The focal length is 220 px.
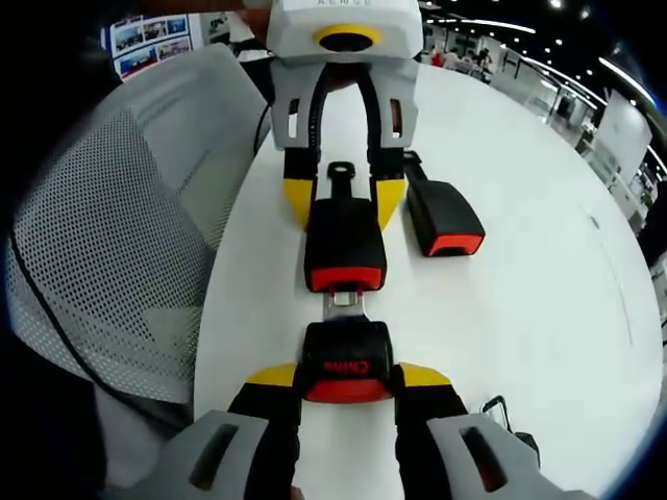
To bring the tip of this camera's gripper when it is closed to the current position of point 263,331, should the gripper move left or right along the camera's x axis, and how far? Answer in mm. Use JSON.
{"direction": "left", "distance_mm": 58}

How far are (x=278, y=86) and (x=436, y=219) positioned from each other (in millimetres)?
147

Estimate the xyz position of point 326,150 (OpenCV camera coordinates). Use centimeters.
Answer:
(-1.8, -13.8, 26.1)

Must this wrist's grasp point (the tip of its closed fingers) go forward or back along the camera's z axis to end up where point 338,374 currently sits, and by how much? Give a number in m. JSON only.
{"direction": "back", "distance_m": 0.025}

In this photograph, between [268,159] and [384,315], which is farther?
[268,159]

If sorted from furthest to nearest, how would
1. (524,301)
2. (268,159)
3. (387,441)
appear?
(268,159) > (524,301) > (387,441)

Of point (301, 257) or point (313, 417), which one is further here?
point (301, 257)

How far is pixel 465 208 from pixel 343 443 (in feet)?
0.643

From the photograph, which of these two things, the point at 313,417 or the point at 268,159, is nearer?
the point at 313,417

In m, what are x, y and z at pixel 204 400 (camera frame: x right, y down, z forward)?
(-0.097, 0.102, 0.110)

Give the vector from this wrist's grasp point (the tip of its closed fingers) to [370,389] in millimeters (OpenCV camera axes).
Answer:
(11, 5, -28)

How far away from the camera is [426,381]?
79mm

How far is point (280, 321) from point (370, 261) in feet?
0.242

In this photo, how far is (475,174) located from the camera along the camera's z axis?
24.0 cm

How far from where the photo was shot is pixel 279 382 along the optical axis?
8.1 cm

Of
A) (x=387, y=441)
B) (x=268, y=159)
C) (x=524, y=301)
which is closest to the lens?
(x=387, y=441)

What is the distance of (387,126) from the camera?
0.128 metres

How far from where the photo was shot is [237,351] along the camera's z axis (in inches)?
5.23

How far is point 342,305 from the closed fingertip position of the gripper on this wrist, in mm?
35

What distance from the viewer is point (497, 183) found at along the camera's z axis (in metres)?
0.233

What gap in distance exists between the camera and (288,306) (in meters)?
0.152

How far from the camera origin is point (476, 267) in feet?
0.545

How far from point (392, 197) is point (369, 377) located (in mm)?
125

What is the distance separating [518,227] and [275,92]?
27.1cm

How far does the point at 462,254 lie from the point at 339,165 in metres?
0.158

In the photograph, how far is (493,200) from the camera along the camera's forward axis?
0.701 feet

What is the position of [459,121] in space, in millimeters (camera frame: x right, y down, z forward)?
(248, -285, 348)
